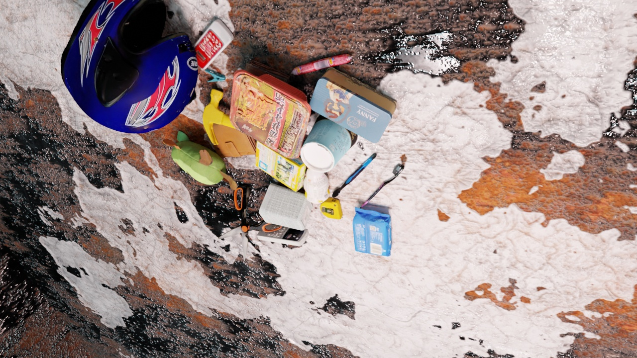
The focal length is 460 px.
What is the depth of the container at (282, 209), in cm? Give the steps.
Edges: (262, 200), (307, 215)
Physical size ≈ 12.4 cm
Size in pixels = √((307 - 262)² + (215 - 200)²) = 47 px
Depth = focal length × physical size / size in pixels = 460 × 12.4 / 47 = 121.4 cm
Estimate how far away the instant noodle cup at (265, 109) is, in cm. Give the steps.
Edges: (231, 91), (306, 129)
Physical size ≈ 18.3 cm
Size in pixels = √((306 - 231)² + (129 - 91)²) = 84 px
Depth = focal length × physical size / size in pixels = 460 × 18.3 / 84 = 100.2 cm
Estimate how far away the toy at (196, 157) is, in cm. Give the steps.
Edges: (164, 140), (236, 188)
Physical size ≈ 23.2 cm
Size in pixels = √((236 - 164)² + (188 - 140)²) = 87 px
Depth = focal length × physical size / size in pixels = 460 × 23.2 / 87 = 122.7 cm
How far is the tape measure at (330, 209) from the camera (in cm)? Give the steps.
Edges: (320, 208), (341, 208)
Physical size ≈ 5.5 cm
Size in pixels = 341 - 320 = 21 px
Depth = focal length × physical size / size in pixels = 460 × 5.5 / 21 = 120.5 cm
